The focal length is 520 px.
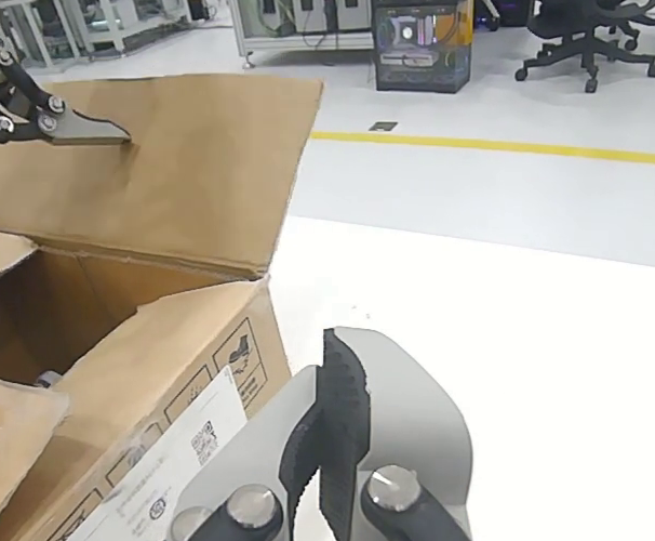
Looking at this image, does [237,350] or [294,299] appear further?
[294,299]

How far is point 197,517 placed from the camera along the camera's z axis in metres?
0.08

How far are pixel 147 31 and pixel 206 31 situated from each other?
0.56 m

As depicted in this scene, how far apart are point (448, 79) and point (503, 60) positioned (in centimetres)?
58.0

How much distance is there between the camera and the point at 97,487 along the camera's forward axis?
0.20m

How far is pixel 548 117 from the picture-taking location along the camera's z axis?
2.54 m

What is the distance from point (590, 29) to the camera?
2806 mm

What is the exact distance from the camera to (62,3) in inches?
189.32

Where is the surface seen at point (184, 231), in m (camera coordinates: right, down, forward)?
(-0.089, -0.021, 0.322)

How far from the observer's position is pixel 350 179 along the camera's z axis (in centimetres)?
227.0

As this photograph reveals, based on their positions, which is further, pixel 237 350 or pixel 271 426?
pixel 237 350

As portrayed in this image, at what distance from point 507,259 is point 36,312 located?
446mm

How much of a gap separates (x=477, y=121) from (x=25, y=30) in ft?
14.15

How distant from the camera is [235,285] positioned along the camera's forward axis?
0.955 ft

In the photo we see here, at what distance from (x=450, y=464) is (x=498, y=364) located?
361 millimetres

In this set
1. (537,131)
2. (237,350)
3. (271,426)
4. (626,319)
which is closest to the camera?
(271,426)

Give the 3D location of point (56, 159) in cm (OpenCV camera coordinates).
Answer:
(-19.1, -7.5, 37.8)

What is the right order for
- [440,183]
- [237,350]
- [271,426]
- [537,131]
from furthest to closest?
[537,131], [440,183], [237,350], [271,426]

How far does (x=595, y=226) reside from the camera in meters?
1.75

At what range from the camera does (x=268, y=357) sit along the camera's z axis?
292mm

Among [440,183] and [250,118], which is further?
[440,183]

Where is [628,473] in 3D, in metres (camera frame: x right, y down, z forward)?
(0.202, 0.135, 0.326)

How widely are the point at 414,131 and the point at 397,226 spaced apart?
2.880 ft
